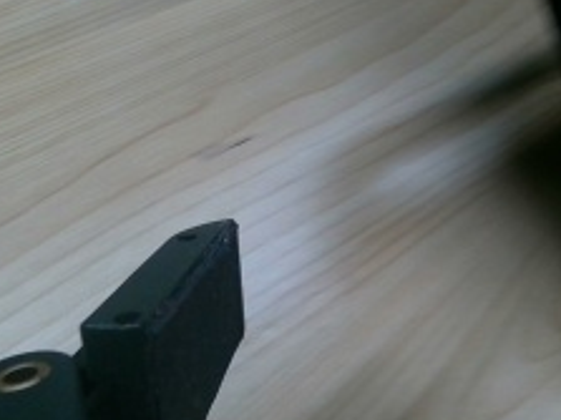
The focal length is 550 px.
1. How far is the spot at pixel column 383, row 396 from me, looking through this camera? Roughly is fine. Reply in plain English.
Approximately 14 cm.
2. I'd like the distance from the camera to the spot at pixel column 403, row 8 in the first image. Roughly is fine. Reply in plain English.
It's 23 cm away.
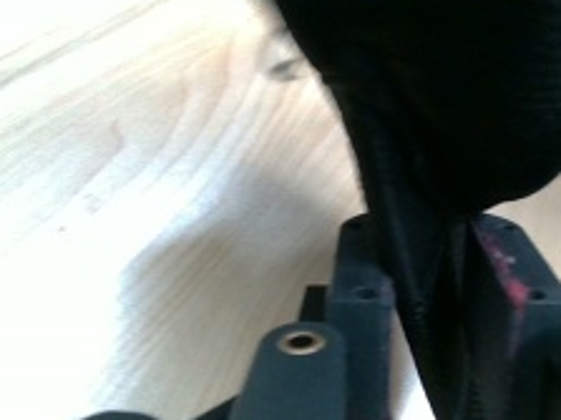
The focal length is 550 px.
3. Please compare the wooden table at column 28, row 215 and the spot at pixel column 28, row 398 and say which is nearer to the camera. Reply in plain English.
Pretty sure it's the spot at pixel column 28, row 398.
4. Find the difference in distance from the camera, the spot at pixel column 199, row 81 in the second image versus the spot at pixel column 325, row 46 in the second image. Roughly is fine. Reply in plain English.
Approximately 24 cm.
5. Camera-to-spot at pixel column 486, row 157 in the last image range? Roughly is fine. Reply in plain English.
I'd say 8 cm.
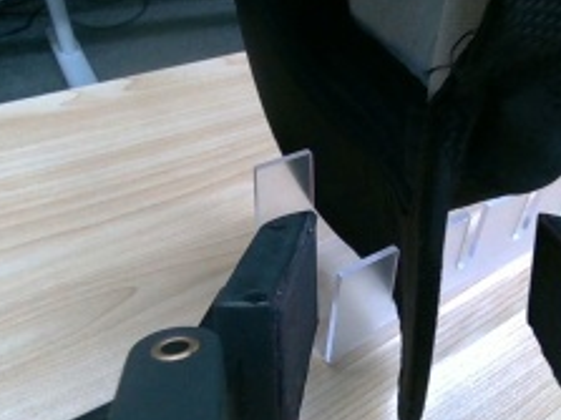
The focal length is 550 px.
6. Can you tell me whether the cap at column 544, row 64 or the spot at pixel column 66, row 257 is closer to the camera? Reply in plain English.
I'd say the cap at column 544, row 64.
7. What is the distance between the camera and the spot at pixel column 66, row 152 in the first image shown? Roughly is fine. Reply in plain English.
It's about 18 cm away.
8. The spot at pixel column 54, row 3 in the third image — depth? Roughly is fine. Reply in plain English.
Roughly 148 cm from the viewpoint.
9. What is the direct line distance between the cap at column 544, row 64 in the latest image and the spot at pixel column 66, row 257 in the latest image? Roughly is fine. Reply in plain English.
Roughly 26 cm in a straight line.
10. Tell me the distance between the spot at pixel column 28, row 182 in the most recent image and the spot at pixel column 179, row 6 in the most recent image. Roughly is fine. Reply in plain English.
approx 166 cm
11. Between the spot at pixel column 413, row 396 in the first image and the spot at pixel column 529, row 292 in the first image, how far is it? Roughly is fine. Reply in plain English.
Roughly 5 cm in a straight line.
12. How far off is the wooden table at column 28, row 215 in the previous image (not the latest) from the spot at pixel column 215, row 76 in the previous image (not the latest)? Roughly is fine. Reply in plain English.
Around 13 cm.
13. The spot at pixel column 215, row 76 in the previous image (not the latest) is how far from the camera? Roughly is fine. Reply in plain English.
It's about 32 cm away.
